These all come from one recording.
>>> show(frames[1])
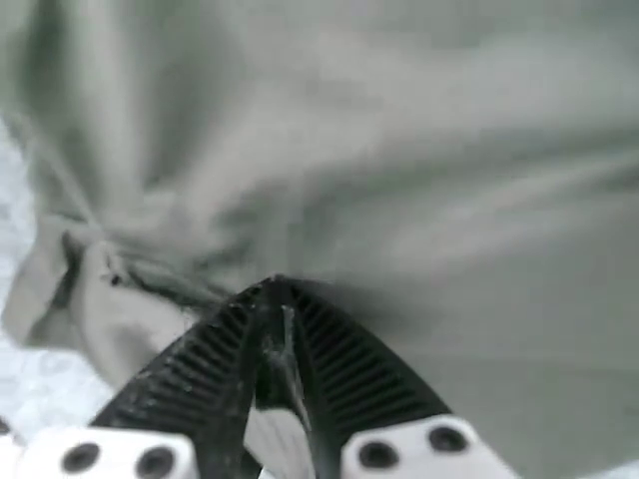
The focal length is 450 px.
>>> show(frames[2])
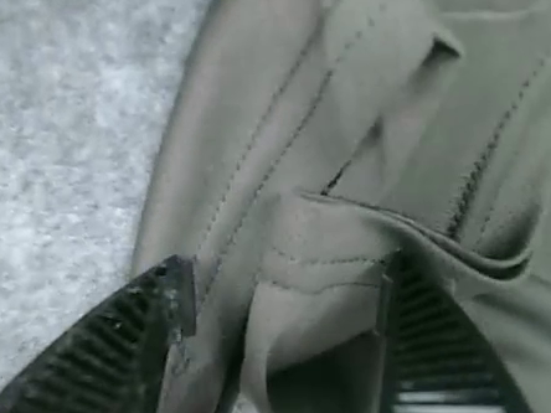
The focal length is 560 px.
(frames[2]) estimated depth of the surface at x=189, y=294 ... 12 cm
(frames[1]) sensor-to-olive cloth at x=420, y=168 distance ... 11 cm
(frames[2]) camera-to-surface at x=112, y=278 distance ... 13 cm
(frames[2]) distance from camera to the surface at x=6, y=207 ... 12 cm
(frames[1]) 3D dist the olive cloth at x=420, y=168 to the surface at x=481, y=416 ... 8 cm
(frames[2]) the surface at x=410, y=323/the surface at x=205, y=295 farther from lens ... the surface at x=205, y=295
